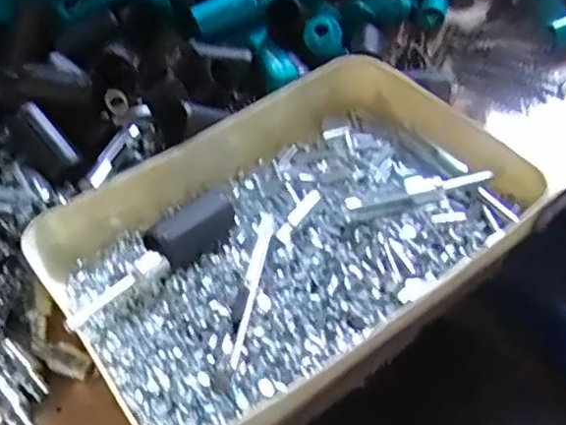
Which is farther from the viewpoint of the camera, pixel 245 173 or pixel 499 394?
pixel 499 394

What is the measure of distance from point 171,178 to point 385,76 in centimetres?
20.1

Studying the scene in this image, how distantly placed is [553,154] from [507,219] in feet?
0.582

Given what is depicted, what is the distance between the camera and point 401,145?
0.512 meters

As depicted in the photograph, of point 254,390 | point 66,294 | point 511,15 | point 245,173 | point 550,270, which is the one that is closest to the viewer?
point 254,390

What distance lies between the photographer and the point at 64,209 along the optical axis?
44.5 cm

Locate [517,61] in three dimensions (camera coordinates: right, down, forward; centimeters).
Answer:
(22.3, -14.2, 58.3)

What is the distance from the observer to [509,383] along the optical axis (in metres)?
0.667

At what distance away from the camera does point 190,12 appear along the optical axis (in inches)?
21.94

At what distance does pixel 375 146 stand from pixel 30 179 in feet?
0.932

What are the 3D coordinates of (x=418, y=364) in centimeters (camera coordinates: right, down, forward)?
(16.0, 18.1, 70.0)

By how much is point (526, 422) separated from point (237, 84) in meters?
0.486

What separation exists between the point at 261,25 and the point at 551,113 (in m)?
0.281

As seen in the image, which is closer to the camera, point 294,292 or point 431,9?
point 294,292

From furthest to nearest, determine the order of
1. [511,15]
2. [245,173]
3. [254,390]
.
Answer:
[511,15], [245,173], [254,390]

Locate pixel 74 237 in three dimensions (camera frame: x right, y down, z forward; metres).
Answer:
(-0.159, 0.020, 0.455)

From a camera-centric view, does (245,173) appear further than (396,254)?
Yes

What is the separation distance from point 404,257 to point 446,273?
3.0 centimetres

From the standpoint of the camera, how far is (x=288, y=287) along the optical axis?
15.29 inches

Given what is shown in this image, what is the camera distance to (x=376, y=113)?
1.753 ft

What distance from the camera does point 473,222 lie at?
429mm

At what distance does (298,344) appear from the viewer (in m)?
0.354

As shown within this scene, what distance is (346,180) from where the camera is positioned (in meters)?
0.484
